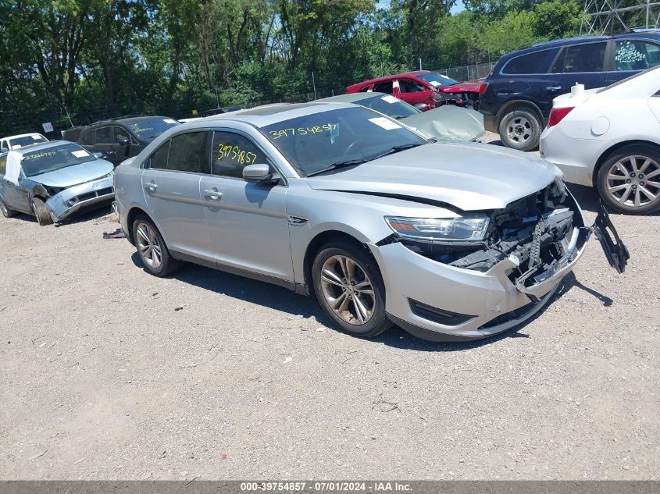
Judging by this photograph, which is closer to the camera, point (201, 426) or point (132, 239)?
point (201, 426)

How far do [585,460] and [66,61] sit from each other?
101ft

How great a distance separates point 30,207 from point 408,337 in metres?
9.38

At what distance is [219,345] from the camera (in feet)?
15.3

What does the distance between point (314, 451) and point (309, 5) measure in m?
34.7

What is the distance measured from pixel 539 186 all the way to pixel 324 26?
34.1 m

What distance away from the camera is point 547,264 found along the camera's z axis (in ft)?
13.4

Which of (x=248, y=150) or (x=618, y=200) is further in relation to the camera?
(x=618, y=200)

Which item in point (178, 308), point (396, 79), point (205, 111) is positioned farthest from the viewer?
point (205, 111)

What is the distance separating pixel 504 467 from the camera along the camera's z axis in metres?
2.88

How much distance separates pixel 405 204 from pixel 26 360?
3.59 m

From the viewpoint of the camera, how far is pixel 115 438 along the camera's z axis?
366 cm

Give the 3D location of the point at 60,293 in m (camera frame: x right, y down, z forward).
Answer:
(-3.12, 0.54, 6.60)

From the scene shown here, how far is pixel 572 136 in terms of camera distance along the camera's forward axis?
6.21 m

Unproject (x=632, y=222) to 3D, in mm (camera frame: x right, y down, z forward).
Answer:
(3112, -249, 5879)

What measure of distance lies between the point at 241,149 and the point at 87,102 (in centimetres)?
2711

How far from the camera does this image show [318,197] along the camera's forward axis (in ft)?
14.0

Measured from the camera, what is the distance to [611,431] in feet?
9.86

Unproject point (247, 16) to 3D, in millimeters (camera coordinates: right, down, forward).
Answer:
(-5314, -14929, 37000)

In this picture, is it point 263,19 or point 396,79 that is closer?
point 396,79

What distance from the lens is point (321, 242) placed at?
4.34m

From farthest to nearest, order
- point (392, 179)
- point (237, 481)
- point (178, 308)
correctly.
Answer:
point (178, 308)
point (392, 179)
point (237, 481)

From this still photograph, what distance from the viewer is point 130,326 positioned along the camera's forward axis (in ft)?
17.5
